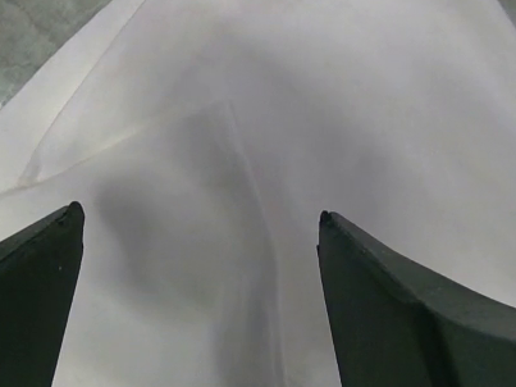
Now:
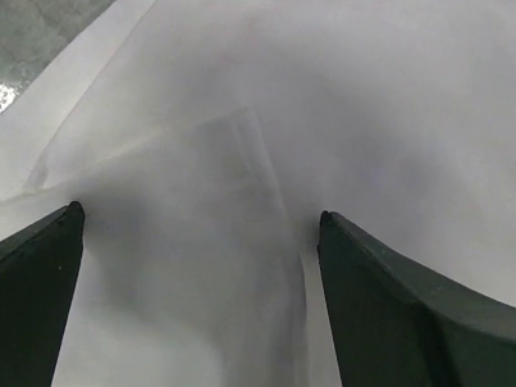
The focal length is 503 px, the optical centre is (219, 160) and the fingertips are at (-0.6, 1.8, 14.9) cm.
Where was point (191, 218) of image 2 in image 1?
[173, 204]
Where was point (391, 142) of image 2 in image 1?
[349, 134]
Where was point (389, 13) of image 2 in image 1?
[343, 19]
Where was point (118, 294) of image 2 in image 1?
[107, 277]
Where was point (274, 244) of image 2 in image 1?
[249, 226]
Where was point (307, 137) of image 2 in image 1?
[276, 130]
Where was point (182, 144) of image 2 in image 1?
[165, 136]
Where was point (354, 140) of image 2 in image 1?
[317, 132]
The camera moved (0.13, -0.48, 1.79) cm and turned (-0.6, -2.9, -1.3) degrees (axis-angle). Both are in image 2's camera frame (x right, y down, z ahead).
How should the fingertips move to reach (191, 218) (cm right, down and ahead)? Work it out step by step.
Same point in image 1: (173, 204)
Lens distortion: small
Without the rotation = (173, 204) rotated by (0.6, 2.9, 1.3) degrees = (198, 198)
Disparity in y = 198 - 218 = -20 px
Pixels from centre = 198 - 160 = 38 px
Depth = (focal length × move down - pixels from centre × move ahead) / disparity = (503 × (-0.48) - 38 × 1.79) / (-20) = (-241.44 - 68.02) / (-20) = -309.46 / (-20) = 15.5 cm
Right of the camera = (x - centre x) × depth / focal length = (191 - 219) × 15.5 / 503 = -0.9 cm
Down from the camera = (y - centre y) × depth / focal length = (218 - 160) × 15.5 / 503 = 1.8 cm
From the fingertips = (right, down, depth) - fingertips = (-0.9, 1.8, 15.5) - (-0.6, 1.8, 14.9) = (-0.3, 0.0, 0.6) cm
If I closed now, would that point be between the fingertips? yes
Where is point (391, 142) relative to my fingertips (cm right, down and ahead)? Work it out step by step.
Same point in image 1: (349, 134)
Lens distortion: small
Without the rotation = (349, 134) rotated by (0.6, 2.9, 1.3) degrees = (377, 132)
Disparity in x = 377 - 391 = -14 px
Pixels from centre = 377 - 219 = 158 px
Depth = (focal length × move right - pixels from centre × move ahead) / disparity = (503 × 0.13 - 158 × 1.79) / (-14) = (65.39 - 282.82) / (-14) = -217.43 / (-14) = 15.5 cm
Right of the camera = (x - centre x) × depth / focal length = (391 - 219) × 15.5 / 503 = 5.3 cm
Down from the camera = (y - centre y) × depth / focal length = (142 - 160) × 15.5 / 503 = -0.6 cm
From the fingertips = (right, down, depth) - fingertips = (5.3, -0.6, 15.5) - (-0.6, 1.8, 14.9) = (5.9, -2.4, 0.6) cm
If I closed now, would that point be between the fingertips? no
